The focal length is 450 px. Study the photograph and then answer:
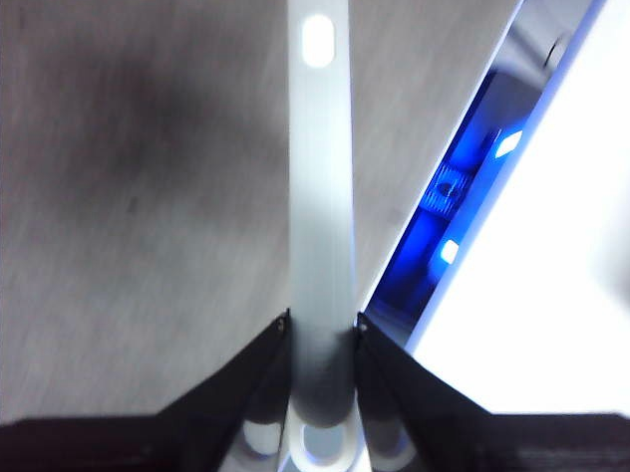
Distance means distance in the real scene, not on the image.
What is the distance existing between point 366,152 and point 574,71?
0.128 metres

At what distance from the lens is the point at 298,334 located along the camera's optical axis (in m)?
0.117

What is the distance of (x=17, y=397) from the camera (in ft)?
0.935

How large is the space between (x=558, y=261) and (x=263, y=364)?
233 millimetres

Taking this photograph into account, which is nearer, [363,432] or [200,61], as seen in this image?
[363,432]

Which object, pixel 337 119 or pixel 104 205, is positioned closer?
pixel 337 119

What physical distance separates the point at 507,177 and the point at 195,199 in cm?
18.6

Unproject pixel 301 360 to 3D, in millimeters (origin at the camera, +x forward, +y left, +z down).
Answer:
(117, 3, 32)

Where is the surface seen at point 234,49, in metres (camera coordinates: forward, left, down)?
(0.263, 0.046, -0.108)

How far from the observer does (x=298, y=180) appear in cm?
11.5

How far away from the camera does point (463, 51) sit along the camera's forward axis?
262 mm

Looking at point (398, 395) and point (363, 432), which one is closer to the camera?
point (398, 395)

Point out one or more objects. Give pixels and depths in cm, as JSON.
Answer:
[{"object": "cup brush", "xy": [320, 196], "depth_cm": 11.4}]

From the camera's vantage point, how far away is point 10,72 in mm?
267

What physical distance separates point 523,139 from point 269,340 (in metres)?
0.223

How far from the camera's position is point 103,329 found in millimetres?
281

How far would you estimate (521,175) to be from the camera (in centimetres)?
26.6

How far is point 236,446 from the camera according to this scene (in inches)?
3.08
